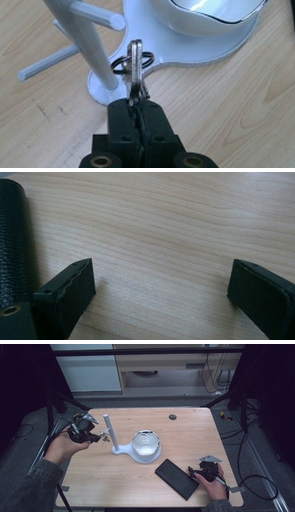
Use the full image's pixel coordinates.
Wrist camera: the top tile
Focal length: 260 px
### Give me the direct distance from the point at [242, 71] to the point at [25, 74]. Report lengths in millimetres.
My estimate is 254 mm.

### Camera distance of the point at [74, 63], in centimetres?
It's roughly 33.0 cm from the lens.

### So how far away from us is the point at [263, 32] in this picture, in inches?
Roughly 13.7 in from the viewpoint.

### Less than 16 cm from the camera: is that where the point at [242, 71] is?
nope

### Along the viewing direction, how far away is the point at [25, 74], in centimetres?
Its depth is about 17.9 cm.

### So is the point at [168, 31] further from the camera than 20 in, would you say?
nope

